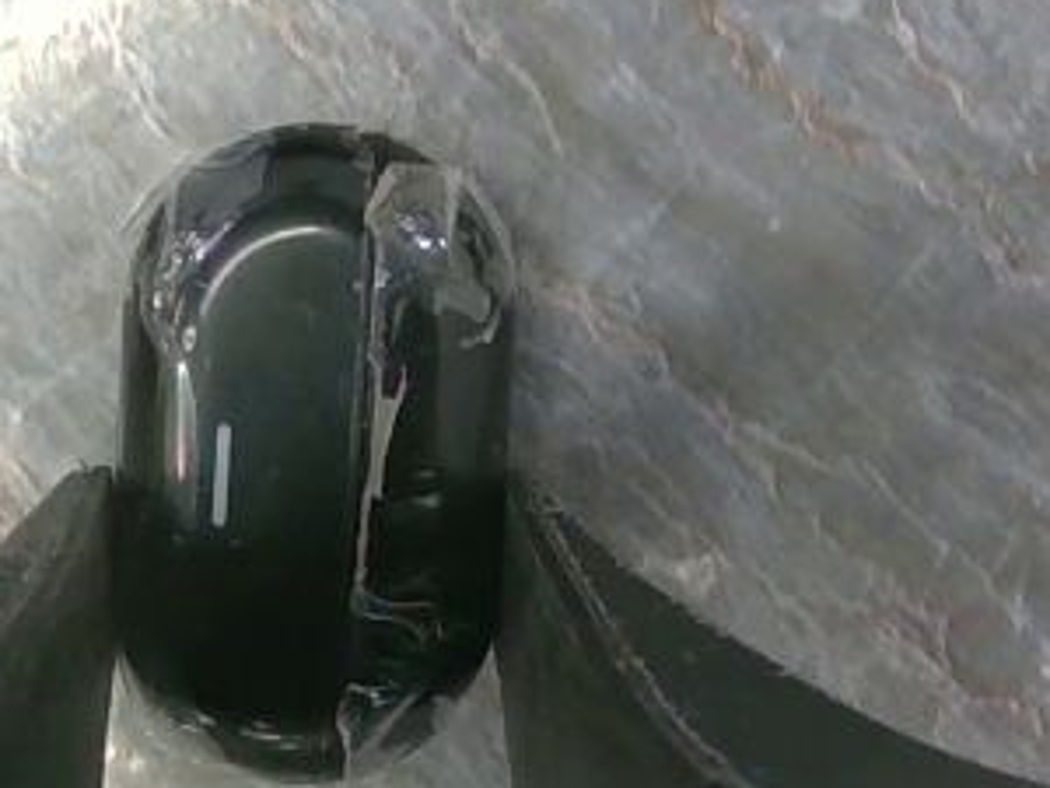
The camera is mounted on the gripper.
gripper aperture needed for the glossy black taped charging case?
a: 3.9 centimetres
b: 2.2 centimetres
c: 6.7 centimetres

a

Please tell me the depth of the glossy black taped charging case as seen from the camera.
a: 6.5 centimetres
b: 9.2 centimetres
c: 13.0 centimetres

c

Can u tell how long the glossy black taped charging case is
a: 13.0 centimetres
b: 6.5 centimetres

b

